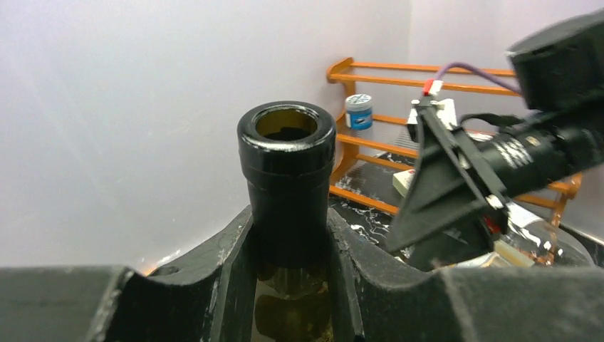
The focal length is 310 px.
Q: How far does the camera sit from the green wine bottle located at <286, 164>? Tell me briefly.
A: Depth: 8.8cm.
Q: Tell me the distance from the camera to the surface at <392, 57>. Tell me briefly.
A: Around 83.0cm.
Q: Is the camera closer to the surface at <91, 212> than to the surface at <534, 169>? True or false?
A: False.
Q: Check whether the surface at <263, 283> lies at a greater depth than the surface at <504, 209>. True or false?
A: False.
